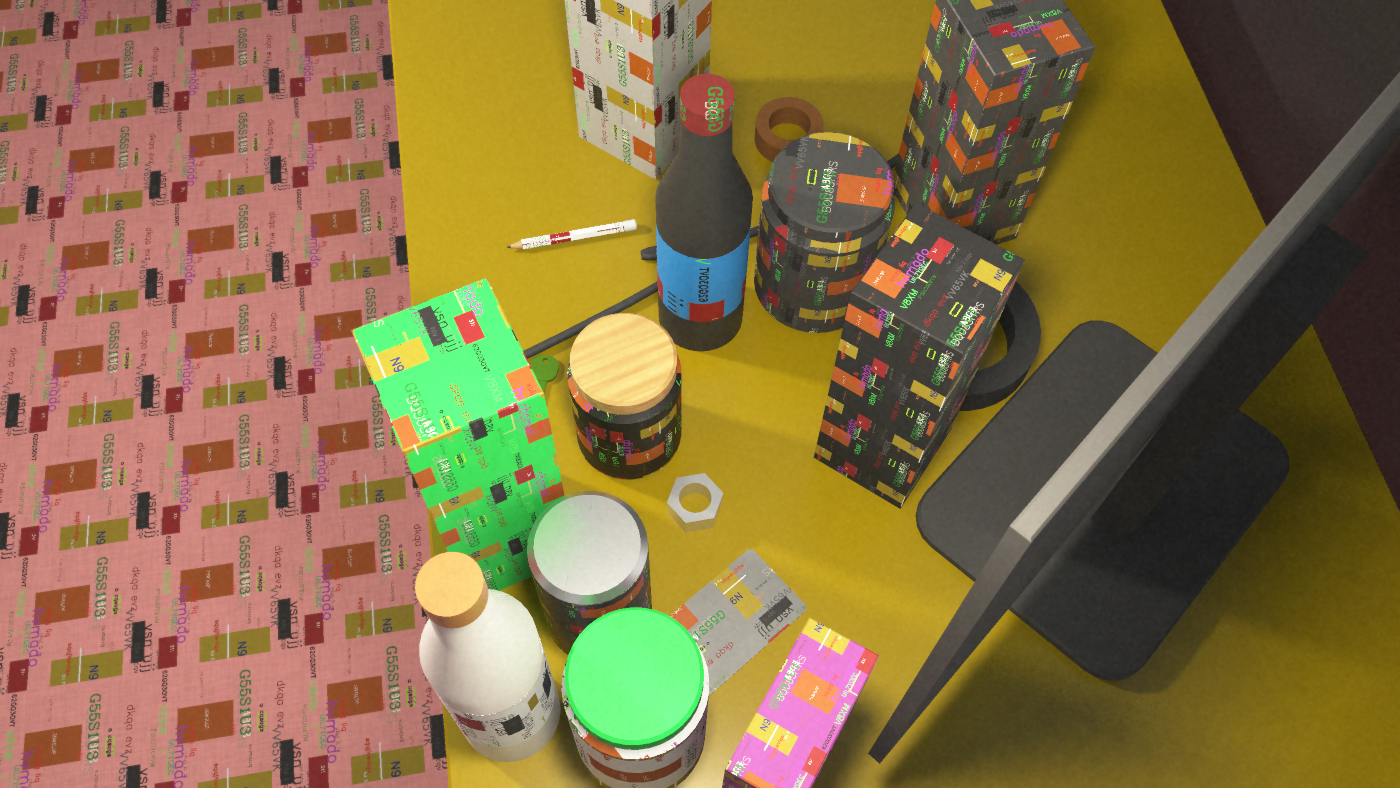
Q1. The pencil located at <575, 235> is how far from the camera, in inches?
A1. 36.0 inches.

Q2. When you look at this picture and think about how far things are from the camera, which would you say is nearer, the bottle located at <485, 660> or the nut located at <691, 487>?
A2. The bottle.

Q3. Find the depth of the spot at pixel <808, 281>. (Unit: inches)
A3. 32.5 inches.

Q4. What distance separates the pencil located at <575, 235> from the nut located at <691, 487>, in inches?
A4. 8.6 inches.

Q5. How far is the spot at pixel <721, 735> from where the picture was taken, in inches?
A5. 29.7 inches.

Q6. Checking: how far is the spot at pixel <1096, 770> from my camera right now, in inches?
A6. 29.4 inches.

